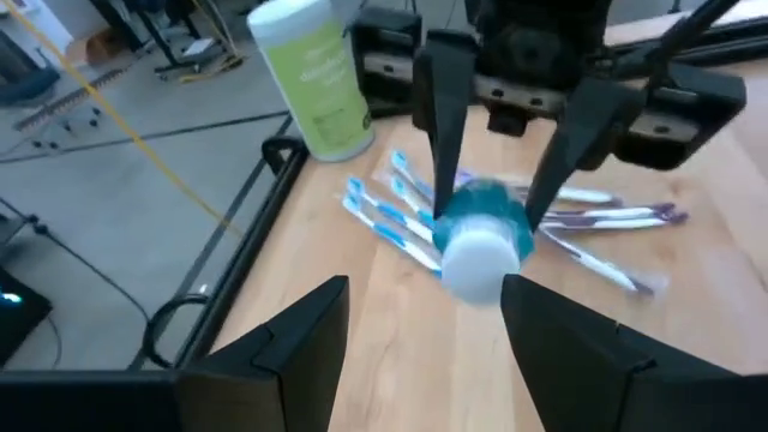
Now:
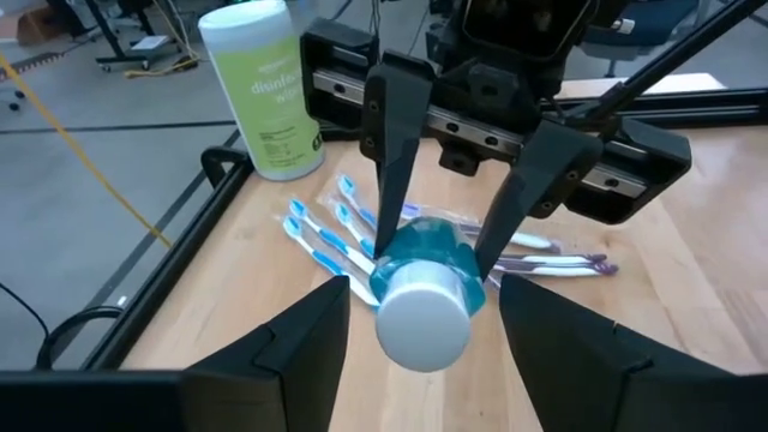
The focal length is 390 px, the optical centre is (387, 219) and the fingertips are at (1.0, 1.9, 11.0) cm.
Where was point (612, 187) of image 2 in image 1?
[662, 134]
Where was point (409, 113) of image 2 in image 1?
[456, 85]
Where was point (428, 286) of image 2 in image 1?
[484, 236]
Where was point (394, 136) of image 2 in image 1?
[443, 108]
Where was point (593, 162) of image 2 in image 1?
[637, 112]
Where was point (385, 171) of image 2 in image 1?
[437, 141]
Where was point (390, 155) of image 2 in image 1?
[441, 126]
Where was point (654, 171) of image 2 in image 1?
[706, 113]
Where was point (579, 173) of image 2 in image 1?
[623, 124]
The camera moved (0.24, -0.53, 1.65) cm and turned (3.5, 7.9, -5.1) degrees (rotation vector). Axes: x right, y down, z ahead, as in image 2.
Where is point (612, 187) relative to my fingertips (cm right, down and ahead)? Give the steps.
Same point in image 1: (662, 134)
Lens distortion: small, but the point shifts too little to triangulate reliably
Depth ≈ 19.2 cm
Right of the camera = (x - centre x) × depth / focal length = (612 - 387) × 19.2 / 390 = 11.1 cm
Down from the camera = (y - centre y) × depth / focal length = (187 - 219) × 19.2 / 390 = -1.6 cm
From the fingertips = (right, down, depth) - fingertips = (11.1, -1.6, 19.2) - (1.0, 1.9, 11.0) = (10.1, -3.5, 8.2) cm
Between the fingers? no
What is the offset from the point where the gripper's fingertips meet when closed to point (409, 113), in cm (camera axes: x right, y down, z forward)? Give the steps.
Same point in image 1: (456, 85)
Lens distortion: small
Corrected for the turn = (456, 85) rotated by (-3.5, -7.9, 5.1) degrees = (411, 117)
Parallax in y = 117 - 113 = 4 px, too small to triangulate
Depth ≈ 16.7 cm
Right of the camera = (x - centre x) × depth / focal length = (409 - 387) × 16.7 / 390 = 0.9 cm
Down from the camera = (y - centre y) × depth / focal length = (113 - 219) × 16.7 / 390 = -4.5 cm
From the fingertips = (right, down, depth) - fingertips = (0.9, -4.5, 16.7) - (1.0, 1.9, 11.0) = (-0.1, -6.4, 5.7) cm
Between the fingers? no
